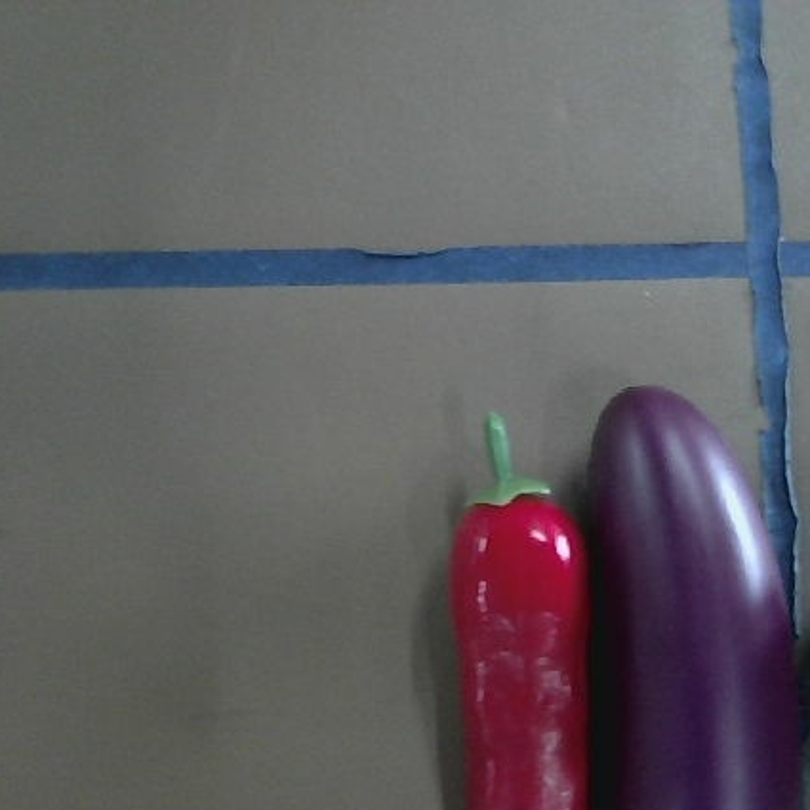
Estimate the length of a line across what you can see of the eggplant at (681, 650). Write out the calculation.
Real size: about 4.0 cm
Edges: (612, 652), (793, 649)
Apparent size = sqrt((793 - 612)^2 + (652 - 649)^2) = 181 px
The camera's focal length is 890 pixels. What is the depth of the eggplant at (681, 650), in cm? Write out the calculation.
Distance from the camera = focal length * real size / apparent size = 890 * 4.0 / 181 = 19.7 cm
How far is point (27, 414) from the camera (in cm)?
22.5
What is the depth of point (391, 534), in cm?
22.7
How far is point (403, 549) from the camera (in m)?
0.227
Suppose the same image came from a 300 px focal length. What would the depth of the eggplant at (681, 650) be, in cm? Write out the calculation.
Distance from the camera = focal length * real size / apparent size = 300 * 4.0 / 181 = 6.6 cm
